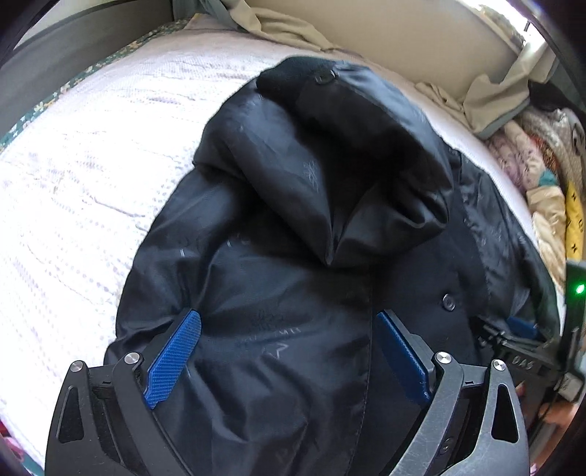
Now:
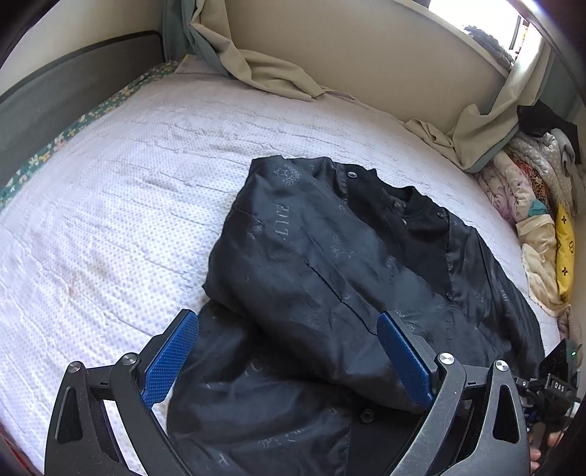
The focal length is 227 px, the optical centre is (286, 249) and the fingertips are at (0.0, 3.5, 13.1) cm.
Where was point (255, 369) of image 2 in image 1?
[242, 242]
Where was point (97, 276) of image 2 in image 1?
[85, 169]
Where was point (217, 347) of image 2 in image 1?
[197, 206]
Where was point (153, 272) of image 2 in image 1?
[145, 158]
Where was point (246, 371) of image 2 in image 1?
[228, 241]
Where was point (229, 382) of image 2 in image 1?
[208, 252]
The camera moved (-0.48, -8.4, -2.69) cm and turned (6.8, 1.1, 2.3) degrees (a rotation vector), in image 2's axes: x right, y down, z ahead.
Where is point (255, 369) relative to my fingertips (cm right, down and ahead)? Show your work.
Same point in image 1: (242, 242)
Lens distortion: too large to triangulate
Depth by eye ≈ 15.3 cm
Right of the camera ≈ -2.3 cm
Down from the camera ≈ 9.0 cm
Offset = (right, down, depth) - fingertips = (-2.3, 9.0, 15.3) - (0.0, 3.5, 13.1) = (-2.3, 5.5, 2.2) cm
Would the fingertips close on that exact spot? no
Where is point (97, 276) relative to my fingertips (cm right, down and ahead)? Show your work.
Same point in image 1: (85, 169)
Lens distortion: too large to triangulate
Depth by eye ≈ 18.5 cm
Right of the camera ≈ -20.8 cm
Down from the camera ≈ 2.9 cm
Offset = (right, down, depth) - fingertips = (-20.8, 2.9, 18.5) - (0.0, 3.5, 13.1) = (-20.8, -0.6, 5.4) cm
Would the fingertips close on that exact spot? no
